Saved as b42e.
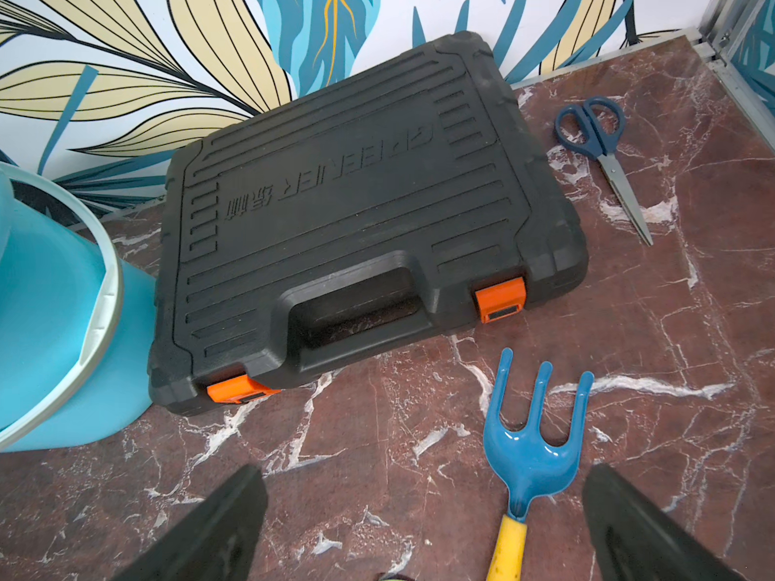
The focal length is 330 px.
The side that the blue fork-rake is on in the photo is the right.
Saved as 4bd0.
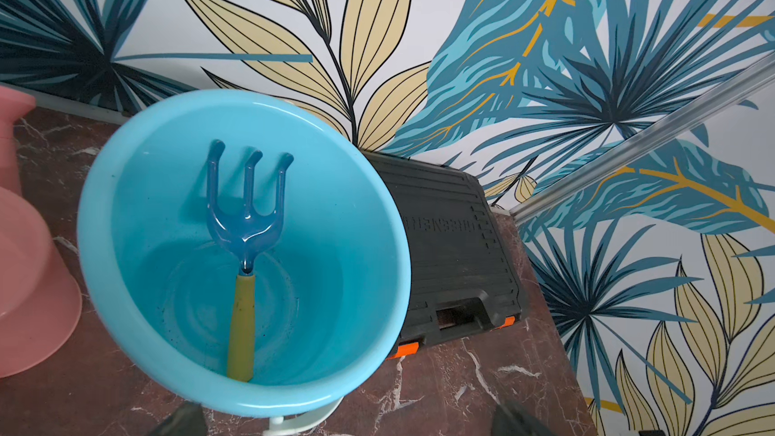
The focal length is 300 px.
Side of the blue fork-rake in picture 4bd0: left.
